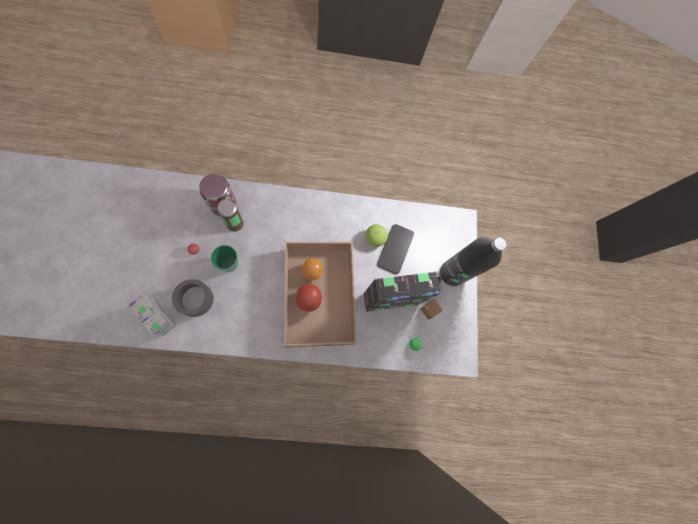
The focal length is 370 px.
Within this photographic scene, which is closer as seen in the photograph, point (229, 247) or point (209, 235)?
point (229, 247)

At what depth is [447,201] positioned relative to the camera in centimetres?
199.5

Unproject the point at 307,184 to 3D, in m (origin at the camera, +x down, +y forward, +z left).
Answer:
(-0.400, 1.934, 0.215)

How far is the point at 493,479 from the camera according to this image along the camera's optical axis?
5.451ft

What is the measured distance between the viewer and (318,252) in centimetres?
117.9

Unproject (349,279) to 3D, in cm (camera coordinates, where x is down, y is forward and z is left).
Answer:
(5.3, 116.7, -0.1)

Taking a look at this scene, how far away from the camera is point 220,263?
1126 millimetres

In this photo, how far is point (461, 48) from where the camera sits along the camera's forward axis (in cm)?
227.3

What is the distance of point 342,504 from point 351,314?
48.8 centimetres

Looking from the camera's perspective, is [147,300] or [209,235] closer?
[147,300]

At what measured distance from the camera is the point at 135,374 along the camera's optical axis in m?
1.619

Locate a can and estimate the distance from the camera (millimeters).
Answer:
(230,215), 1047 millimeters

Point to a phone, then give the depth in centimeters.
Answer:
(395, 249), 120.3 centimeters

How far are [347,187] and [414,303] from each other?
1003mm

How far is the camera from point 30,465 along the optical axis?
100.8 centimetres

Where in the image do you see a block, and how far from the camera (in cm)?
(431,309), 112.9 cm

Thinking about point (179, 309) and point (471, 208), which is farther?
point (471, 208)

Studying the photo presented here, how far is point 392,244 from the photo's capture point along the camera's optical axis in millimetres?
1206

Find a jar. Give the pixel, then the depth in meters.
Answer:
(215,191), 1.059 meters

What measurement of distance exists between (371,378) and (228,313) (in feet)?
2.814

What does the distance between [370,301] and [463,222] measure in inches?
17.97
